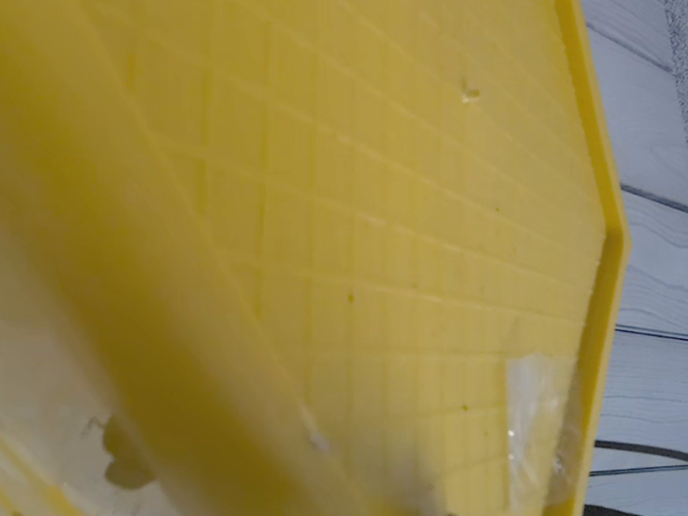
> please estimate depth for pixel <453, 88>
approx. 11.4 cm
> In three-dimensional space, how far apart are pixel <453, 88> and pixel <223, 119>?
approx. 6.5 cm
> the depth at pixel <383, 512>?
approx. 9.7 cm
